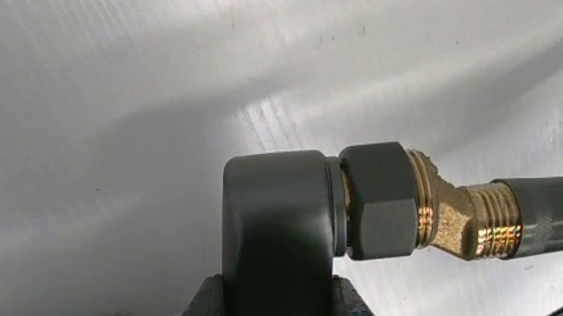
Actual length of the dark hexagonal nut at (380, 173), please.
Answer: 2.7 cm.
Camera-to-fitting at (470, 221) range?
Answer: 12.6 cm.
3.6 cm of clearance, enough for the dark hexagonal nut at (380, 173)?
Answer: Yes.
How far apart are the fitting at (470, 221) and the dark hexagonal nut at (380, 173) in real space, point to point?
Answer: 2.6 cm.
